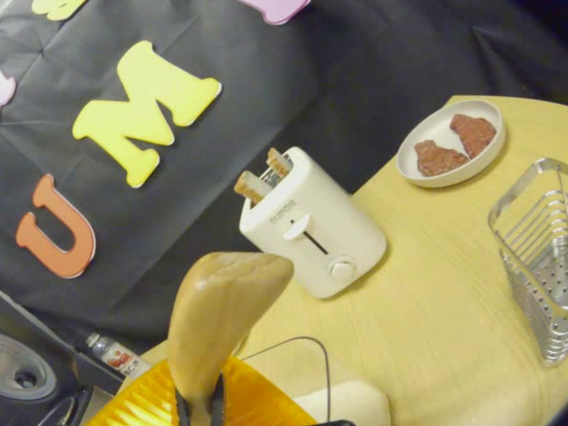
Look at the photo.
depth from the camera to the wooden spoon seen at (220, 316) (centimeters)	8.6
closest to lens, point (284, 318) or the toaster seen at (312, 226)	toaster seen at (312, 226)
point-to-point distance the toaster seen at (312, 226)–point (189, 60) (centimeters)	56.8
